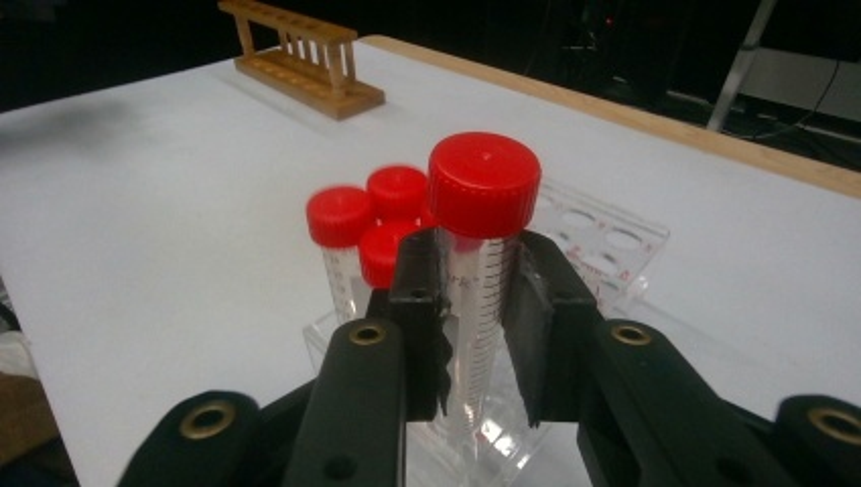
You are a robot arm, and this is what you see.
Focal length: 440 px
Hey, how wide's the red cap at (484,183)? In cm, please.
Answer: 1.9 centimetres
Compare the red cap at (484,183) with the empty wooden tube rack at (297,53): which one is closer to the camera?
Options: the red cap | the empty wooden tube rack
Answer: the red cap
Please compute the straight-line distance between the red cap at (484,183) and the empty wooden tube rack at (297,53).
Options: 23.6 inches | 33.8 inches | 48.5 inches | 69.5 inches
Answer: 23.6 inches
